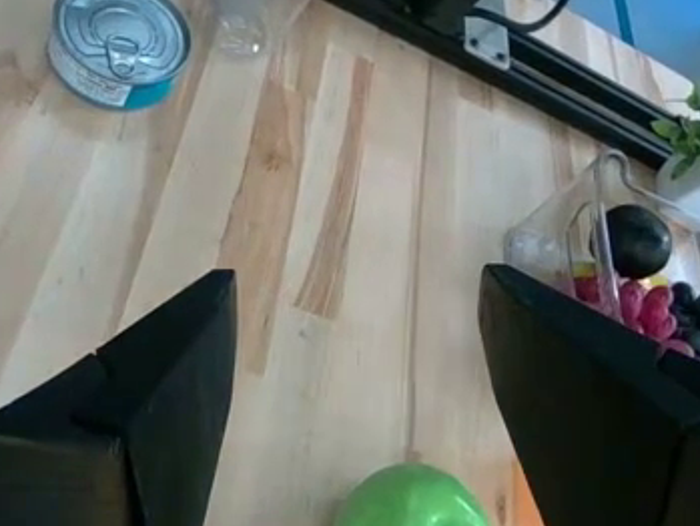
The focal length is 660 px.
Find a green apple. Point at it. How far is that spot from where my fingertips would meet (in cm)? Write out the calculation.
Where the fingertips would meet: pixel (375, 302), depth ≈ 10.9 cm
Green apple: pixel (410, 516), depth ≈ 30.6 cm
Ahead = object depth − fingertip depth = 30.6 − 10.9 = 19.7 cm
Right of the fingertips ≈ 3.6 cm
Down from the fingertips ≈ 13.5 cm
Straight-line distance = √(ahead² + right² + down²) = √(19.7² + 3.6² + 13.5²) = 24.2 cm
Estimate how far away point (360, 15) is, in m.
0.569
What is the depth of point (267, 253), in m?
0.416
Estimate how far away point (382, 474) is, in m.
0.330
